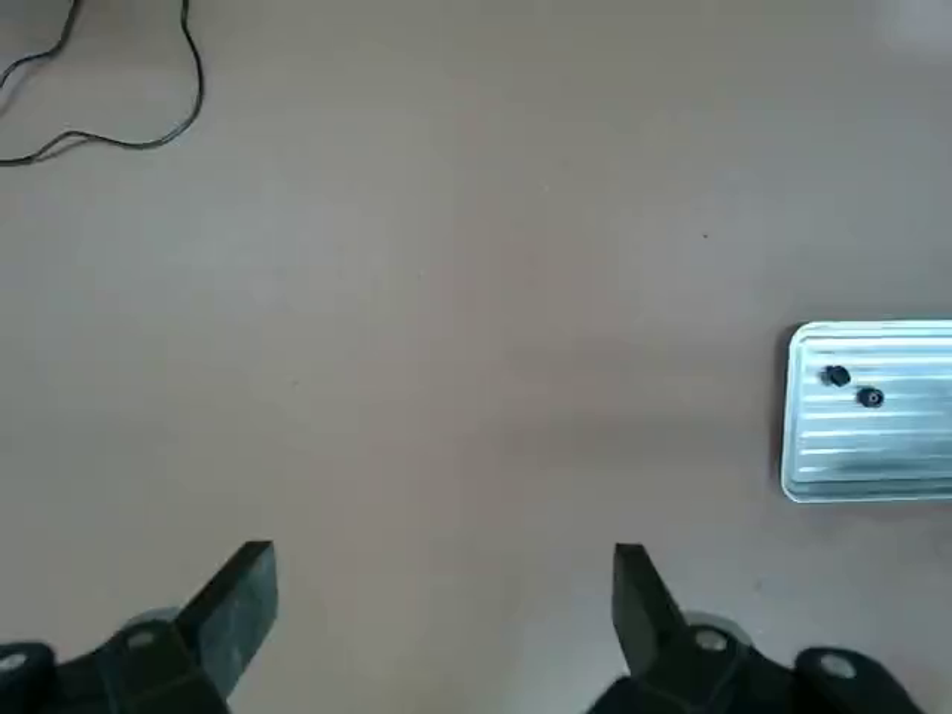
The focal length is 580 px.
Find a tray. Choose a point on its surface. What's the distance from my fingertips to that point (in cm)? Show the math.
Where the fingertips would meet: pixel (448, 552), depth ≈ 15.6 cm
Tray: pixel (867, 427), depth ≈ 63.3 cm
Ahead = object depth − fingertip depth = 63.3 − 15.6 = 47.7 cm
Right of the fingertips ≈ 43.9 cm
Down from the fingertips ≈ 1.8 cm
Straight-line distance = √(ahead² + right² + down²) = √(47.7² + 43.9² + 1.8²) = 64.9 cm
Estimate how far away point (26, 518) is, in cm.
60.0
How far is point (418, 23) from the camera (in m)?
0.562
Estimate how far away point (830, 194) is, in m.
0.602
